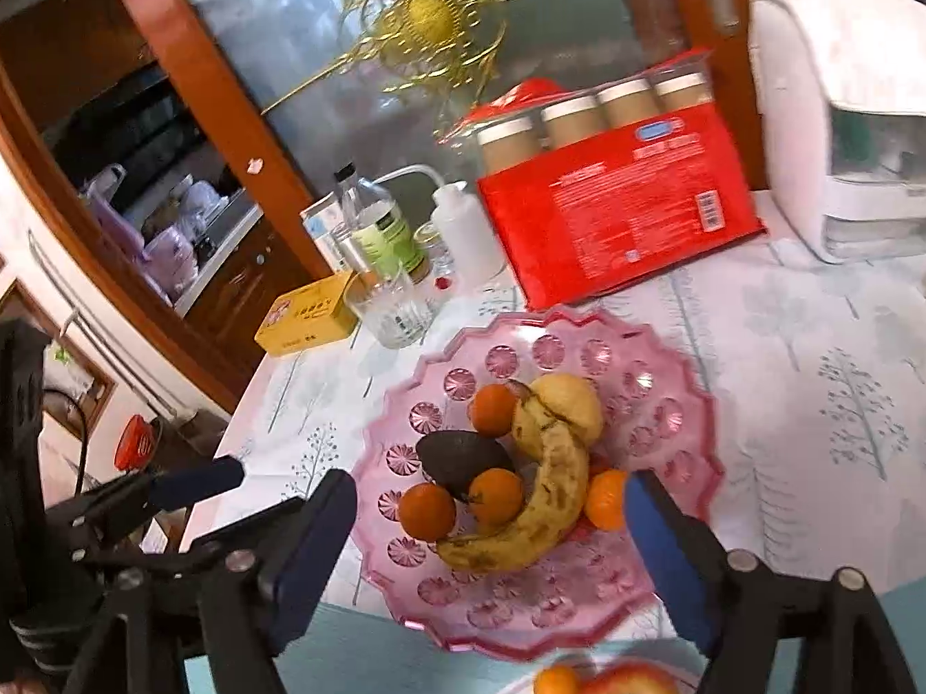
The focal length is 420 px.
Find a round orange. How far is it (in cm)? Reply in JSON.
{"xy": [425, 510], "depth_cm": 28.5}
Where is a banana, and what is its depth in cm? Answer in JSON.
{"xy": [555, 504], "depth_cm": 25.1}
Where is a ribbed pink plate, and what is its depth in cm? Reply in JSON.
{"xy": [585, 587], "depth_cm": 23.7}
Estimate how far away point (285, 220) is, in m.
0.642
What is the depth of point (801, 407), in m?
0.276
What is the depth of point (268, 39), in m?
0.409
